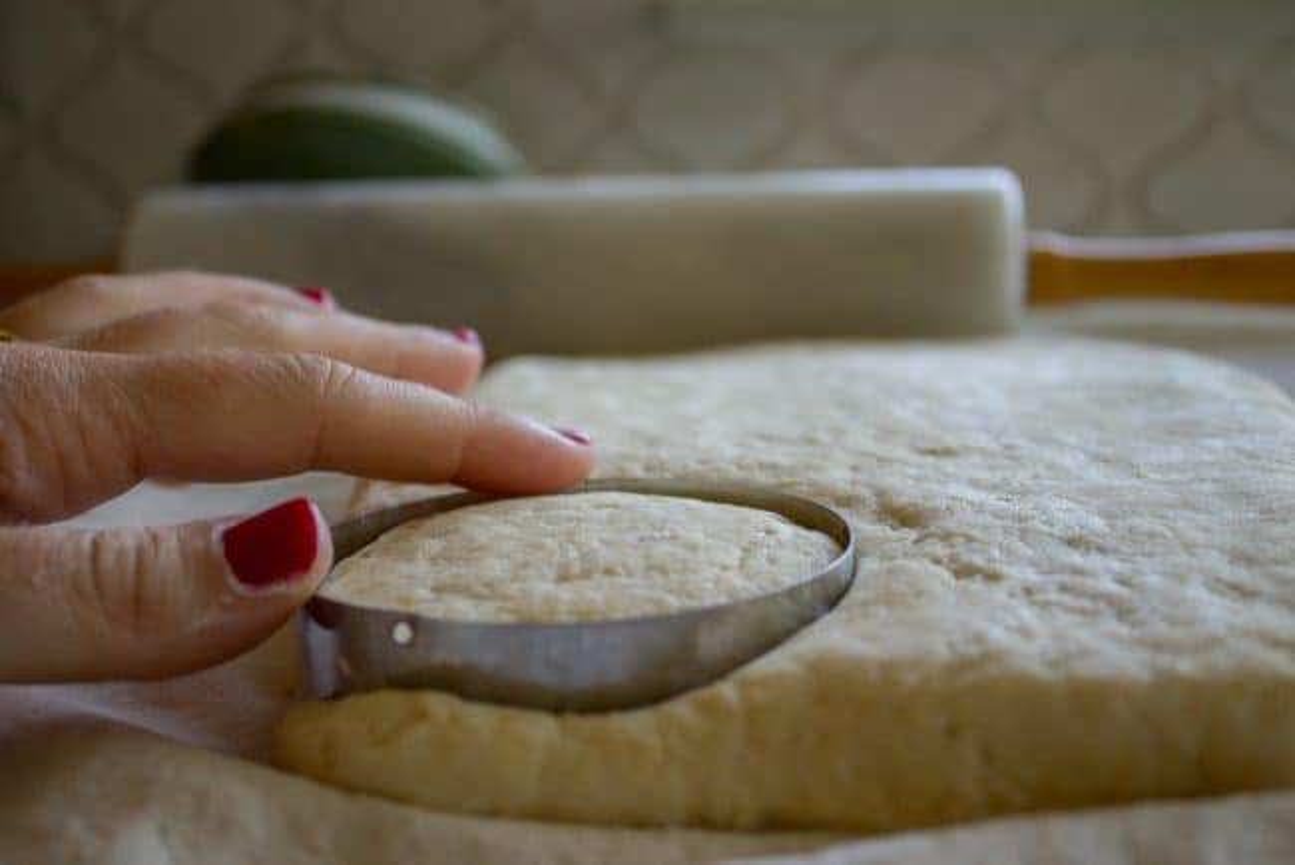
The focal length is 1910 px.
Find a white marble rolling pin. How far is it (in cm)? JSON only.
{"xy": [626, 250], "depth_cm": 56.6}
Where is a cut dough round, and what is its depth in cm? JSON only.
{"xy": [578, 561], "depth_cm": 29.0}
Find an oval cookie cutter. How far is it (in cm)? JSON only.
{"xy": [566, 646], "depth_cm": 26.3}
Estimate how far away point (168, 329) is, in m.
0.388
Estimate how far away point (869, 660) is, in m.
0.262
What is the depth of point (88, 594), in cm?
26.8
